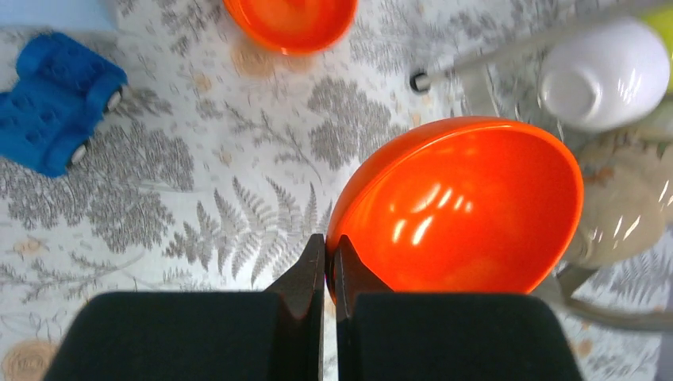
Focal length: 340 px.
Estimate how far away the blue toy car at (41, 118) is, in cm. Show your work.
True size ≈ 9.3 cm
Edge pixels: (15, 161), (86, 47)
Apparent size = √((86 − 15)² + (161 − 47)²) = 134 px
Depth = focal length × true size ÷ apparent size = 340 × 9.3 ÷ 134 = 23.6 cm
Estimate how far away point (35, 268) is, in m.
0.258
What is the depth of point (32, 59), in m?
0.226
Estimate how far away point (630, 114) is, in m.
0.321
